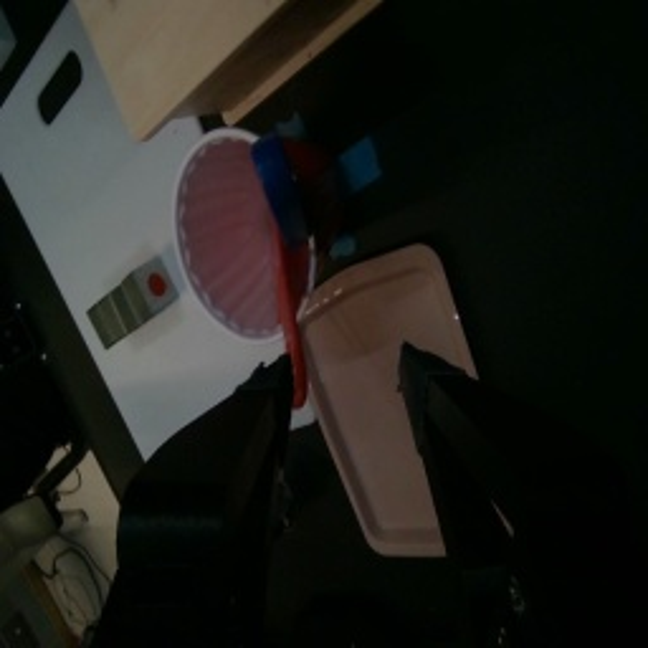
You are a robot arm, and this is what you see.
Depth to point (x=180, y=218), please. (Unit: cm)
26.0 centimetres
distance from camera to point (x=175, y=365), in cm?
43.2 centimetres
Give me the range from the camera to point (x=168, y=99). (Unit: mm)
220 millimetres
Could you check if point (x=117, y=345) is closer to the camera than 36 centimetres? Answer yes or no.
no
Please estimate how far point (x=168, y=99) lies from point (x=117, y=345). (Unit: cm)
30.6 centimetres
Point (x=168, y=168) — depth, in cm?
35.6 centimetres
